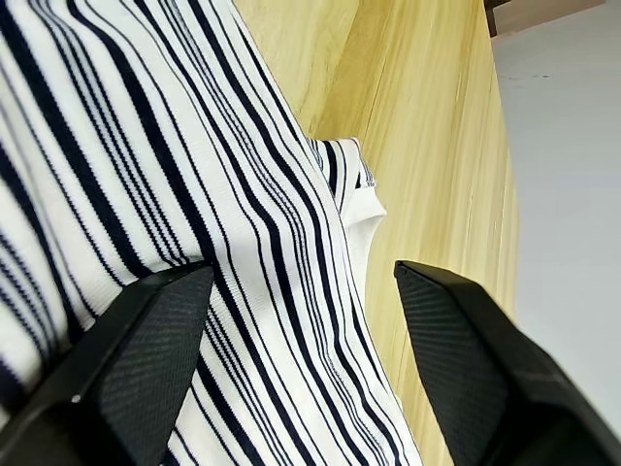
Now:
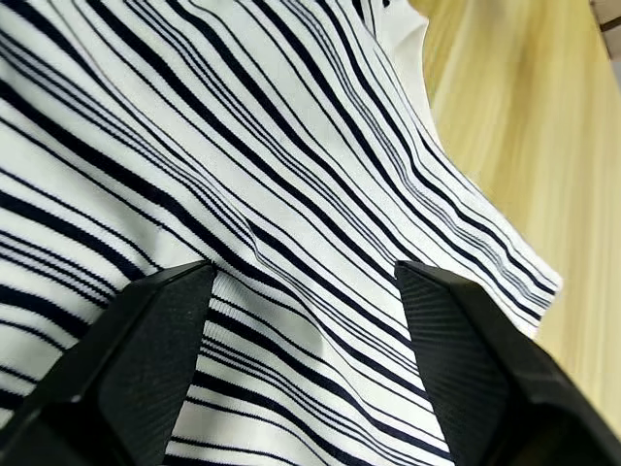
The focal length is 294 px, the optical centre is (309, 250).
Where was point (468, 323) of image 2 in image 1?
on the gripper
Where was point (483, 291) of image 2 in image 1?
on the gripper
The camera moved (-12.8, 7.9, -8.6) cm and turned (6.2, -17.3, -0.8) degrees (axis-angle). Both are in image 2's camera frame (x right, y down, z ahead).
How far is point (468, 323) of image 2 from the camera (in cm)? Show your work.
Same point in image 1: it moves with the camera, so can't triangulate
Estimated depth ≈ 6.0 cm
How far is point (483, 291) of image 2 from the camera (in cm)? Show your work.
Same point in image 1: it moves with the camera, so can't triangulate
Estimated depth ≈ 6.7 cm
